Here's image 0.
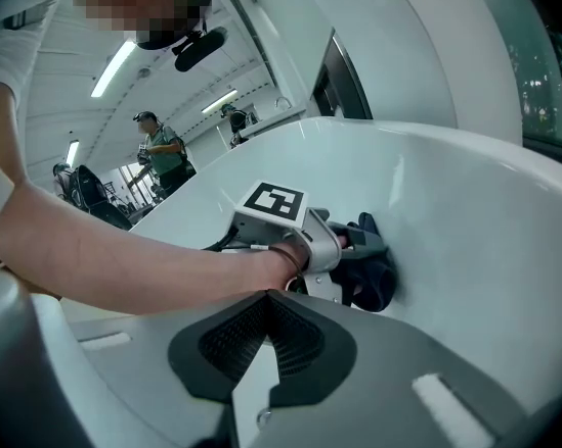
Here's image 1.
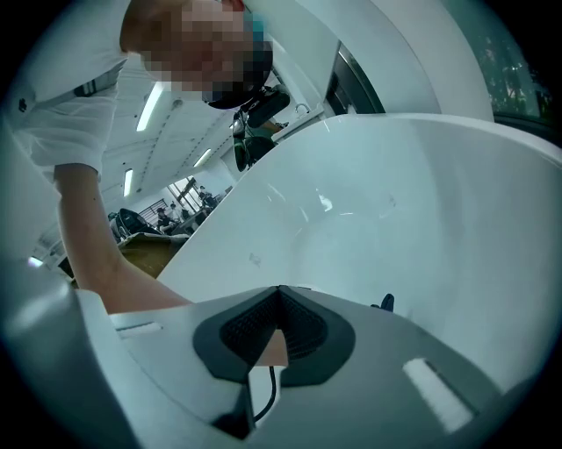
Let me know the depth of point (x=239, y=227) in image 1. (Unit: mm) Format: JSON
{"value_mm": 541}
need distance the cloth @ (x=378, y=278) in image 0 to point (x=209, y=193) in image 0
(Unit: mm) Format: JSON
{"value_mm": 749}
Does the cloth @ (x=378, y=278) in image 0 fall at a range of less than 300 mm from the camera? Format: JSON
{"value": true}
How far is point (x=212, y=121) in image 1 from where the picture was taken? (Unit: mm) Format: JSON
{"value_mm": 3376}
